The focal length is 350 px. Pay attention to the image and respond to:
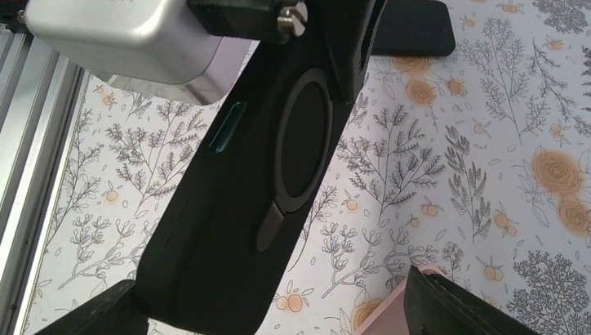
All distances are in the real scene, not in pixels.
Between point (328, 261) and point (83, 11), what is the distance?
25.3 centimetres

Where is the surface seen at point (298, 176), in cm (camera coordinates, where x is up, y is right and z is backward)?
(-0.3, 0.1, -13.7)

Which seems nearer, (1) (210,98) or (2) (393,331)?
(1) (210,98)

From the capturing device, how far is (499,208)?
1.030ft

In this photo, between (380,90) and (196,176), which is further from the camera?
(380,90)

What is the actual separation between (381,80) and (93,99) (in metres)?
0.28

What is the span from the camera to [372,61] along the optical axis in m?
0.36

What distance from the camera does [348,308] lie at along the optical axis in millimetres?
272

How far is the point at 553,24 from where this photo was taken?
402 millimetres

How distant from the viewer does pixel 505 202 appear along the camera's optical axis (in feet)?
1.04

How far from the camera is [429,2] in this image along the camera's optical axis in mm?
385

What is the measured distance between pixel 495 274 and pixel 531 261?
3.5cm

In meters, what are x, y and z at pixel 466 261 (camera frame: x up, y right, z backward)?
(-0.078, 0.140, -0.294)

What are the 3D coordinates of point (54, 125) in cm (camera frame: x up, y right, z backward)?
(3.8, -21.8, -30.4)

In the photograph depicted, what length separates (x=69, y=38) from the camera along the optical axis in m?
0.06

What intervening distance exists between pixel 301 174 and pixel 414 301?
0.06 meters

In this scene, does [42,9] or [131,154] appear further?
[131,154]

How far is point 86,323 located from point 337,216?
24.4 centimetres

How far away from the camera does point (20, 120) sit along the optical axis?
301mm

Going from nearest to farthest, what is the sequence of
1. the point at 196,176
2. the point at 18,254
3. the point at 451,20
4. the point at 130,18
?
the point at 130,18 < the point at 196,176 < the point at 18,254 < the point at 451,20

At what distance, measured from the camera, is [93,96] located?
320mm

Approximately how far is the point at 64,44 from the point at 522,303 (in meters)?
0.34

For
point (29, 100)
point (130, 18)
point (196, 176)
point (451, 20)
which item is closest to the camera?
point (130, 18)
